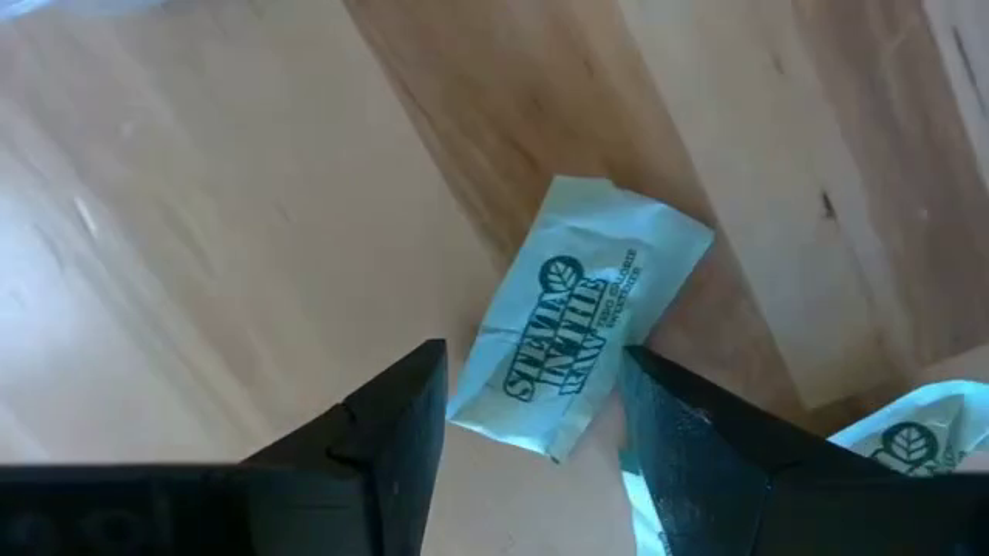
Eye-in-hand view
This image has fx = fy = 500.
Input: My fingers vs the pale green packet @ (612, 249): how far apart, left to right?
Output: Best guess: 13 millimeters to the right.
